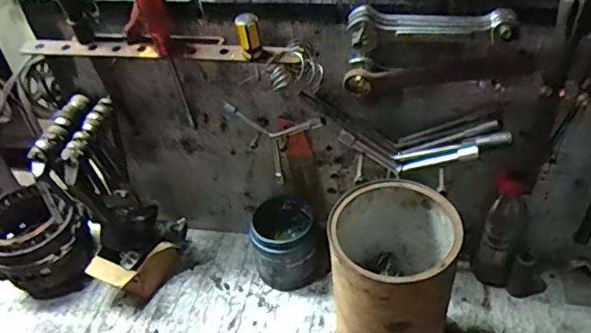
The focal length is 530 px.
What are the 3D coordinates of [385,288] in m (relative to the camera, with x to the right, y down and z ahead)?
(0.081, 0.110, 0.475)

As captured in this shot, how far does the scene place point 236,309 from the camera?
28.80 inches

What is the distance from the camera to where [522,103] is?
1.869ft

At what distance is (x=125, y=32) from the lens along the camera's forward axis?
0.59 m

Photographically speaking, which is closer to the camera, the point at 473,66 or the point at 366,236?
the point at 473,66

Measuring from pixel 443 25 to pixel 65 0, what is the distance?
1.313 ft

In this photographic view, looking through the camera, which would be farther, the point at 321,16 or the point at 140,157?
the point at 140,157

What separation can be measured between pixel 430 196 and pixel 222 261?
0.38 meters

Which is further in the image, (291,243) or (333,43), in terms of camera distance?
(291,243)

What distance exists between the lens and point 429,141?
0.60 meters

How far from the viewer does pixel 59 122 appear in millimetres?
642

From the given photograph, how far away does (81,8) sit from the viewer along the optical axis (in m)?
0.60

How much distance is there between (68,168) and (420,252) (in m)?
0.41

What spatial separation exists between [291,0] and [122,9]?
0.672 feet

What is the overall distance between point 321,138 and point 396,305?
9.68 inches

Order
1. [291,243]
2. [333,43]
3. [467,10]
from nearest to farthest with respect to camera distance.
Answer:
[467,10]
[333,43]
[291,243]

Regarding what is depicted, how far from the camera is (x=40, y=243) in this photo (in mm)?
710

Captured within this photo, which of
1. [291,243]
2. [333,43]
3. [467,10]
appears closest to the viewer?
[467,10]

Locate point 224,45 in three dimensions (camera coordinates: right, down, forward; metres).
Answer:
(-0.077, -0.132, 0.573)

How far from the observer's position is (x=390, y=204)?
1.896ft

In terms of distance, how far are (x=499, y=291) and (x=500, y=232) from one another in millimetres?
112

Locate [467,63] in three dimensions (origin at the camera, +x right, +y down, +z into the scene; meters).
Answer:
(0.181, -0.109, 0.547)

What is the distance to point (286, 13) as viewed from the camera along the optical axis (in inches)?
21.72
